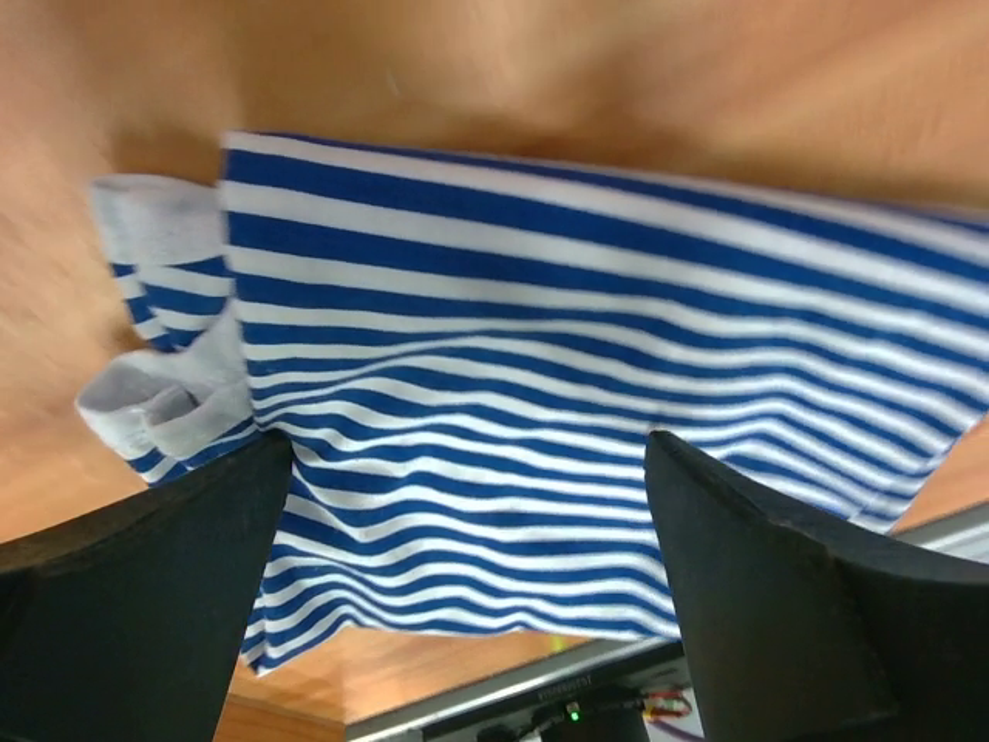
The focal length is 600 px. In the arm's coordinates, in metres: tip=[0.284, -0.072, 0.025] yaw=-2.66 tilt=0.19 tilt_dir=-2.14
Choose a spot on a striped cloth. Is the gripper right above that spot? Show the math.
Striped cloth: pixel (469, 331)
Spot straight below the gripper: (464, 446)
Offset right in the image ≈ 0.002 m
Offset up in the image ≈ 0.038 m
Image right, in the arm's axes = (cos(yaw), sin(yaw)) = (cos(-2.66), sin(-2.66)) = (-0.886, -0.463)
Image up, in the arm's axes = (-sin(yaw), cos(yaw)) = (0.463, -0.886)
Move = offset right · image right + offset up · image up = 0.002 · (-0.886, -0.463) + 0.038 · (0.463, -0.886) = (0.016, -0.035) m
Goal = tip + move = (0.284, -0.072) + (0.016, -0.035) = (0.300, -0.107) m
Length of the move = √(0.016² + (-0.035)²) = 0.038 m
Lined up (within 0.02 m)? 0.038 ≥ 0.02, so no
